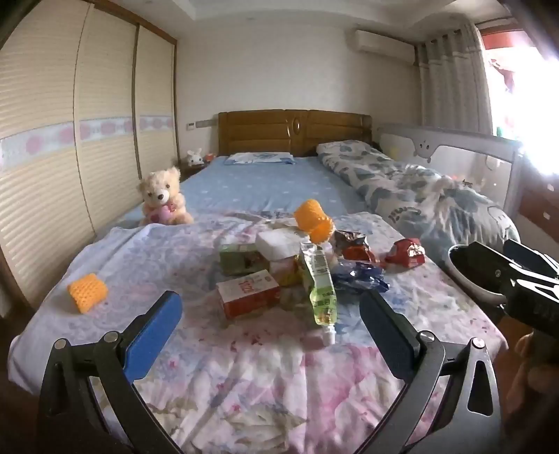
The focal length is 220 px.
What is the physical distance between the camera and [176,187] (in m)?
0.624

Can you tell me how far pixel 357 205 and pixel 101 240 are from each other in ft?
3.338

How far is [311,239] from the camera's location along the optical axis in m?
0.371

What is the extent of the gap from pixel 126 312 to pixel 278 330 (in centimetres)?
24.6

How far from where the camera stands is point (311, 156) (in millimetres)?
2319

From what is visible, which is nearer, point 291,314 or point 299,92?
point 291,314

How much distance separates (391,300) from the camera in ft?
0.937

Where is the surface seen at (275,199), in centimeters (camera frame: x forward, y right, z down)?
(100.8, 2.8, -13.8)

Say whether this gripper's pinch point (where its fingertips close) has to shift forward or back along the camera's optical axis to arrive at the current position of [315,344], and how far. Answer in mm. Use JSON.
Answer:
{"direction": "forward", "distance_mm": 103}

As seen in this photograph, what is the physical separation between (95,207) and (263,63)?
2275 millimetres

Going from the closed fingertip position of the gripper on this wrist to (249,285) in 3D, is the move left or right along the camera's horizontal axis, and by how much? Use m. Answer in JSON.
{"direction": "left", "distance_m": 0.028}

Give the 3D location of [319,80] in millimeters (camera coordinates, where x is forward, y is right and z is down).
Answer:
(2009, 580, -1710)

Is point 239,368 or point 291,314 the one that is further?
point 291,314

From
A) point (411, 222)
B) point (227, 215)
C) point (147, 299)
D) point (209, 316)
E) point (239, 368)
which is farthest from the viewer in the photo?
point (227, 215)

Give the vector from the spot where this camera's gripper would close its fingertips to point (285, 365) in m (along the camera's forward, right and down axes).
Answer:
(0.078, 0.018, 0.119)

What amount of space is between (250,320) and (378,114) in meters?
2.706

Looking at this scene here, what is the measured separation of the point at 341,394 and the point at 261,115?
2.501 metres

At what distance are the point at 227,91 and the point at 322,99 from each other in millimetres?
1109

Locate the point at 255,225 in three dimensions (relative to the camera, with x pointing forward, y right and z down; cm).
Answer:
(56.0, -3.6, -1.0)

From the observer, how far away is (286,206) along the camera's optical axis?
2.998 feet

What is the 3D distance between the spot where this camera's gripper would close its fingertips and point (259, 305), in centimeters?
18.1

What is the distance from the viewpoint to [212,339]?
244mm

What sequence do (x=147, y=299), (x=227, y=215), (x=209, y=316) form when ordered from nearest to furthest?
(x=209, y=316) < (x=147, y=299) < (x=227, y=215)

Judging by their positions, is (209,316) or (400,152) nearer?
(209,316)

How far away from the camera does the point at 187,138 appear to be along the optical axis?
7.843ft

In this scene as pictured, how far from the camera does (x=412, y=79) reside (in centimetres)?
179.0

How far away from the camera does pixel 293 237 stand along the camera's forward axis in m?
0.338
